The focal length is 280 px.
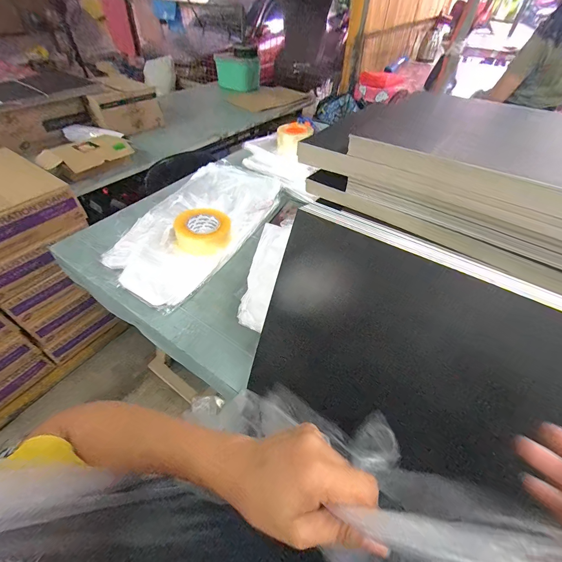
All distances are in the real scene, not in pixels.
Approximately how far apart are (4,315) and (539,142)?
89.44 inches

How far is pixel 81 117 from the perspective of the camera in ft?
5.318

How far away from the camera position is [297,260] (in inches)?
12.93

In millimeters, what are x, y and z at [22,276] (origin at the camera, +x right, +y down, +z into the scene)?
(-1013, -19, 1100)

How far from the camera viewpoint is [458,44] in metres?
1.567

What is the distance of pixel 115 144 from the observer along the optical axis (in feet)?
4.236

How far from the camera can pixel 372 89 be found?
6.516 feet

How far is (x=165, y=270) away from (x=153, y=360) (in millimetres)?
754

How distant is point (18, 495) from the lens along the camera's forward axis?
0.180m

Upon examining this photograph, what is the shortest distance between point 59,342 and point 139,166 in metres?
0.897

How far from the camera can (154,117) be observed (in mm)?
1750

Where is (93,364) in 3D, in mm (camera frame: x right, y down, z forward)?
(-1013, 453, 1517)

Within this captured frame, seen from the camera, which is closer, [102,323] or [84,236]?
[84,236]

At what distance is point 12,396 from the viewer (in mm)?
1277

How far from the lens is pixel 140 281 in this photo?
2.045 feet

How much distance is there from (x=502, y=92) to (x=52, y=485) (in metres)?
2.057

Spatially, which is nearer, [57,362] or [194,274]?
[194,274]

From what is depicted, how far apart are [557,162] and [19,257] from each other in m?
2.163

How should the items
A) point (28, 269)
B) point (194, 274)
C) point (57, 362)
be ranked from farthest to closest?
point (57, 362), point (28, 269), point (194, 274)

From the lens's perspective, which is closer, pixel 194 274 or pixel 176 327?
pixel 176 327

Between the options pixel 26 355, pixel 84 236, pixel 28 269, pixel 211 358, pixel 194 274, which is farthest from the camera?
pixel 26 355

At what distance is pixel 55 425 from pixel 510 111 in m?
1.726

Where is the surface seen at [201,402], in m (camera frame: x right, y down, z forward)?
(-0.135, 0.207, 0.478)
